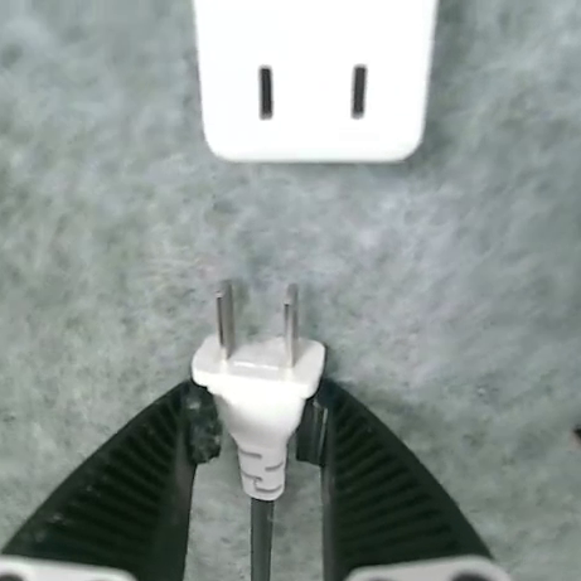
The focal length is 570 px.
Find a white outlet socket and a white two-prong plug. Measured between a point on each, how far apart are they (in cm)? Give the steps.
White outlet socket: pixel (313, 77), depth ≈ 7.4 cm
White two-prong plug: pixel (256, 371), depth ≈ 10.6 cm
Difference in the image plane ≈ 4.3 cm
Depth difference = 10.6 - 7.4 = 3.2 cm
Straight-line distance = √(difference in the image plane² + depth difference²) = √(4.3² + 3.2²) = 5.4 cm
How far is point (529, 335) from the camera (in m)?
0.104
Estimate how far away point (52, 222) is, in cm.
10.3
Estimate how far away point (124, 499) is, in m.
0.089
